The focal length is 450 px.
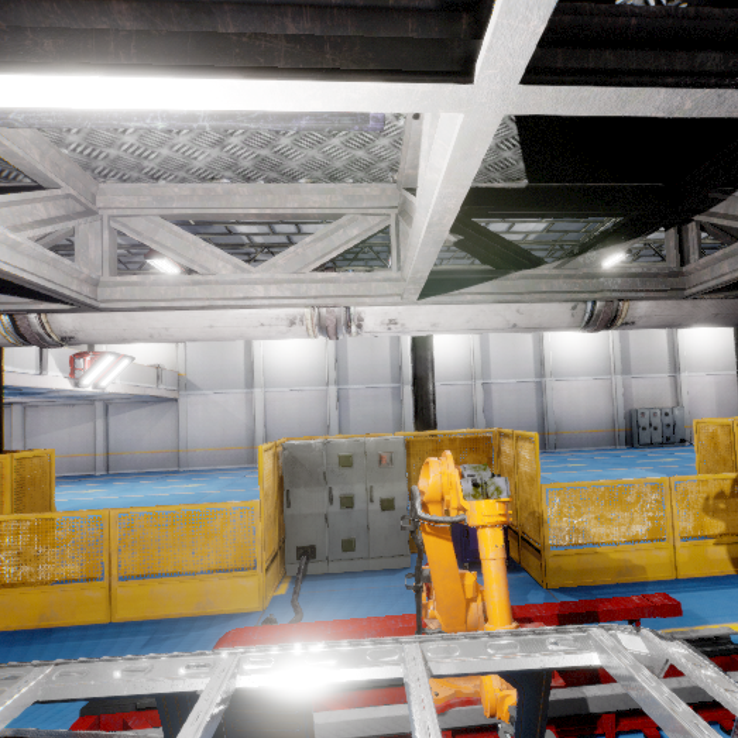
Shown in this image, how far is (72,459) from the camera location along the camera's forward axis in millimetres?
24468

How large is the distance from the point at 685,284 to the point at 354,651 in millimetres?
3201

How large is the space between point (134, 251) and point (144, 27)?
770 inches

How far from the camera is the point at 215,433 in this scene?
2443 cm

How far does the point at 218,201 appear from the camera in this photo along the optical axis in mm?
3117

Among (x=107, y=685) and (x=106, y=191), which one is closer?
(x=107, y=685)

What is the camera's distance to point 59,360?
1545 cm

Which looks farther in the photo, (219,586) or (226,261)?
(219,586)

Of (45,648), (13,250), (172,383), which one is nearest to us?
(13,250)

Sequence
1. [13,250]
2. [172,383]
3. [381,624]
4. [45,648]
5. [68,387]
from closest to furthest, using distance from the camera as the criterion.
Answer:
[13,250] → [381,624] → [45,648] → [68,387] → [172,383]

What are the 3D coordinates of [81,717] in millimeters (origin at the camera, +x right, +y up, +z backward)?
(-2389, -2923, -3834)

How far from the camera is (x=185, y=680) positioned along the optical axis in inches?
58.9

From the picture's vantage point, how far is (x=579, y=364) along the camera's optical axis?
24919mm

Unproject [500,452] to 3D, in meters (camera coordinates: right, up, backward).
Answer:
(2.50, -1.59, -8.30)

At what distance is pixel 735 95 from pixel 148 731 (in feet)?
15.6

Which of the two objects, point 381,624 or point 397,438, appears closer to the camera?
point 381,624

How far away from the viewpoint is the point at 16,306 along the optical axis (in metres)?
3.00

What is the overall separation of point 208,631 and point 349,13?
256 inches

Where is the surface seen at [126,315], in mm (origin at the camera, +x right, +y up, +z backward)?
(-1596, 345, -3152)

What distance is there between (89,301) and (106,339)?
0.45 m

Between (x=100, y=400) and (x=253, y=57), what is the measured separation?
26369 millimetres

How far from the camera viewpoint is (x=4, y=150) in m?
2.36

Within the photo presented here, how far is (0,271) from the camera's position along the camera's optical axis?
2.27 m
